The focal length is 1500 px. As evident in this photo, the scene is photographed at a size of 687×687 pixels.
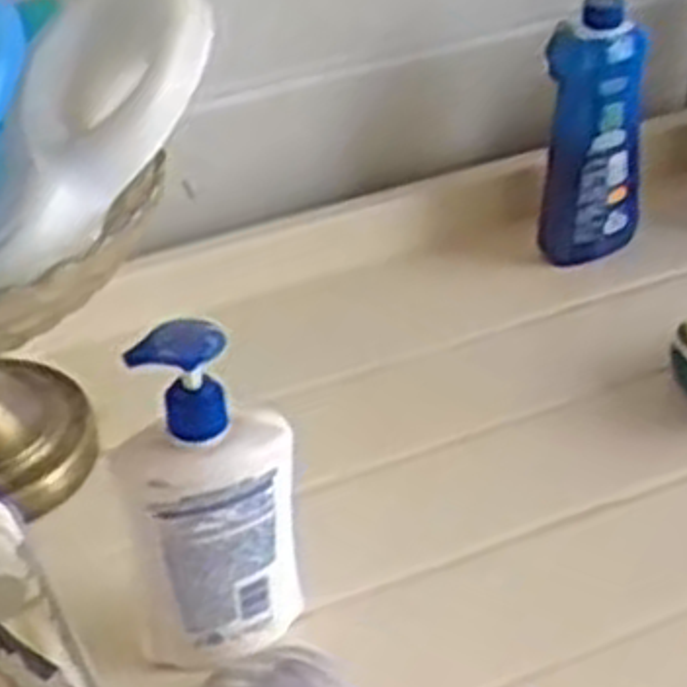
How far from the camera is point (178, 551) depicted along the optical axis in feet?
2.47

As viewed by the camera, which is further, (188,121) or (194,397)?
(188,121)

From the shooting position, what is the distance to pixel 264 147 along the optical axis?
116.3 cm

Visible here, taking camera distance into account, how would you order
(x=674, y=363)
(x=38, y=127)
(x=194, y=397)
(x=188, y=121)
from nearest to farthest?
1. (x=194, y=397)
2. (x=38, y=127)
3. (x=674, y=363)
4. (x=188, y=121)

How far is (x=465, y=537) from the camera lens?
899 millimetres

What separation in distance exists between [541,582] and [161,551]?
23.9cm

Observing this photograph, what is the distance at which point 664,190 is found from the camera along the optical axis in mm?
1195

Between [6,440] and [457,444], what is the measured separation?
0.923 ft

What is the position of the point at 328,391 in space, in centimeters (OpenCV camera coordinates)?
(-1.0, 3.3, 103.7)

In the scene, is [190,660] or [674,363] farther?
[674,363]

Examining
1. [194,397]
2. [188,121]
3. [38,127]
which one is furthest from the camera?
[188,121]

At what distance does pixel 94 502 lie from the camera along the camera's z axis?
91.5 centimetres

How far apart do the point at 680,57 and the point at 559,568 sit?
0.46 meters

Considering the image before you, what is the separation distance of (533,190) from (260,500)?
21.18 inches

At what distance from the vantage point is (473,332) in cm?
106.3

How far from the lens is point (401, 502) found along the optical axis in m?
0.92

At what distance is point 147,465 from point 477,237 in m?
0.53

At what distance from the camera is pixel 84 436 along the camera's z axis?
959 mm

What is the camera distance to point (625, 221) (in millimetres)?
1142

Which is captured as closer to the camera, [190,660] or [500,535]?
[190,660]

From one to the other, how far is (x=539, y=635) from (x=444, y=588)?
0.07m

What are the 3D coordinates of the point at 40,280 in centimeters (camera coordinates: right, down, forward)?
(-15.5, -3.2, 77.6)

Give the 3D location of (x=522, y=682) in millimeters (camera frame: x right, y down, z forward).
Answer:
(101, 192, 838)
